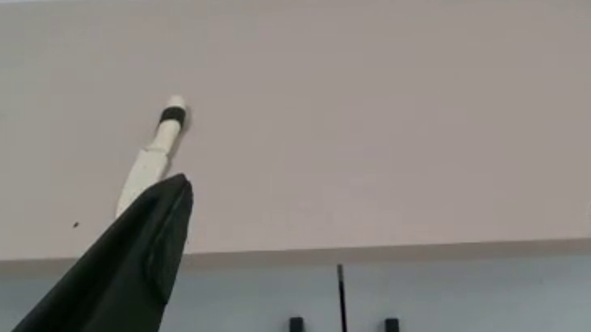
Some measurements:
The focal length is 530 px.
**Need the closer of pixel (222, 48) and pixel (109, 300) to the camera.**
pixel (109, 300)

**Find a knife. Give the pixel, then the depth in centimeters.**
(152, 157), 47.2 centimeters

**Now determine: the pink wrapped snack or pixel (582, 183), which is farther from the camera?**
Not in this picture

